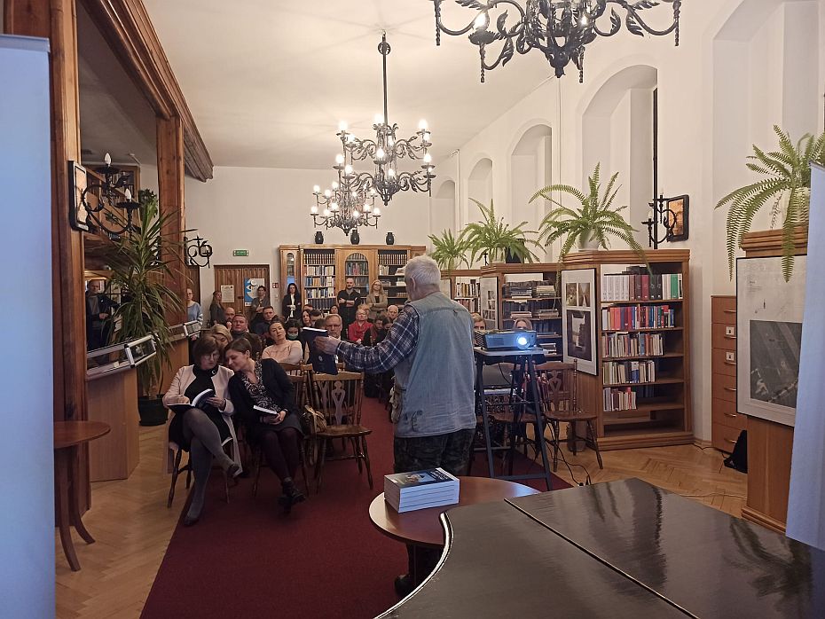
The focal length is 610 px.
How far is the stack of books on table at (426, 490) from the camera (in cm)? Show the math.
Edges: (384, 495), (459, 485)
Physical span ≈ 33.1 cm
Apparent span = √((459 - 384)² + (495 - 485)²) = 76 px
Depth = focal length · physical span / apparent span = 610 · 33.1 / 76 = 265.7 cm
